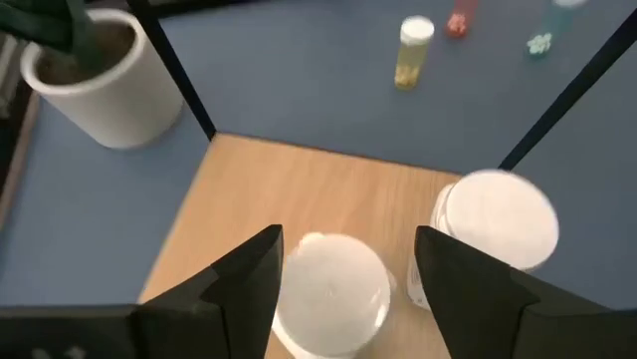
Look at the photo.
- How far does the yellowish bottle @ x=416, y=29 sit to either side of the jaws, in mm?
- 67 millimetres right.
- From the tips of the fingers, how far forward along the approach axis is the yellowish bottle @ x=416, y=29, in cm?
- That'd be 19.5 centimetres.
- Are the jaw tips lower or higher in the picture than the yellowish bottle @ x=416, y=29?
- The jaw tips are lower in the picture.
